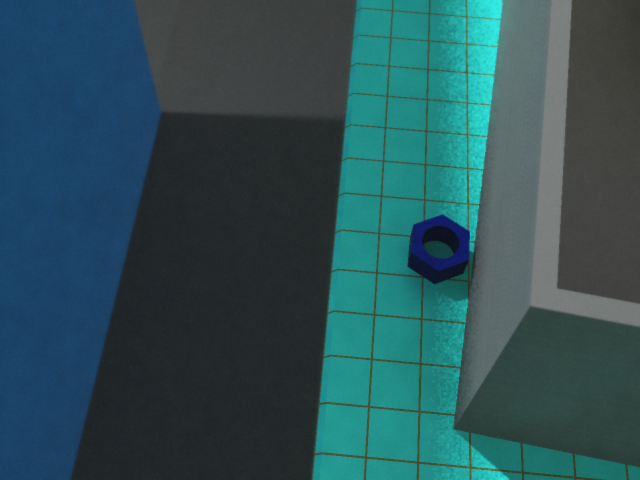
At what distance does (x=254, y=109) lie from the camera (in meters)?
1.288

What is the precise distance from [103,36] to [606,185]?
0.842 m

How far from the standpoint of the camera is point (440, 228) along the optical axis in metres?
0.217

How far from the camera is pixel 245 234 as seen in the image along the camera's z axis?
1167 millimetres

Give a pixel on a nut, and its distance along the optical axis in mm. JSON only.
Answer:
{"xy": [445, 235], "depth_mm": 219}

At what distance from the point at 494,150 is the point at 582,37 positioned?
74mm

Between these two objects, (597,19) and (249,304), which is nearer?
(597,19)

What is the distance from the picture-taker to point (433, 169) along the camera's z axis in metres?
0.236

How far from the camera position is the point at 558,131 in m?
0.149

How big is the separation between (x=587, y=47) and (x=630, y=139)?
3.9 centimetres

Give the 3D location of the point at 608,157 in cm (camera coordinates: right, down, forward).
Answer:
(8.9, -2.6, 23.6)

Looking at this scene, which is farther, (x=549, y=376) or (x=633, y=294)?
(x=633, y=294)

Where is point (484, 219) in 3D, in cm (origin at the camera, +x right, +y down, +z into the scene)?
(4.6, -0.6, 21.1)

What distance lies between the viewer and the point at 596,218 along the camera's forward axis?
0.225 meters

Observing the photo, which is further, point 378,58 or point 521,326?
point 378,58

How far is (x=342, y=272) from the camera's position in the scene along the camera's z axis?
0.217 metres

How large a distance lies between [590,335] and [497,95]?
11.7cm

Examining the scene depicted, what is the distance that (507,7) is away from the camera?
0.831ft
